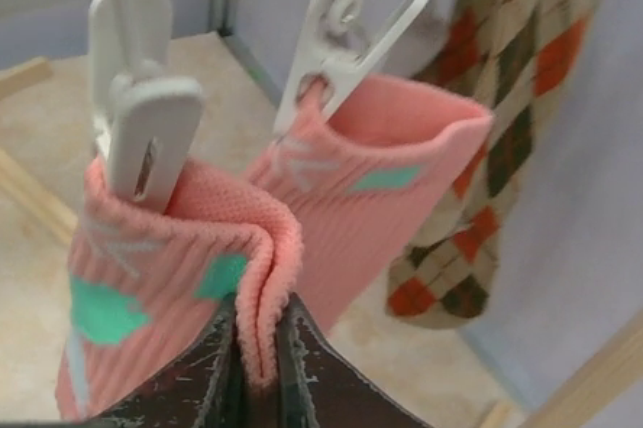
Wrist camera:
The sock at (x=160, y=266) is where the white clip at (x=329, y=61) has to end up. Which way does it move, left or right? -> Left
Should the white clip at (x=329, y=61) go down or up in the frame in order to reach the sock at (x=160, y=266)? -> Down
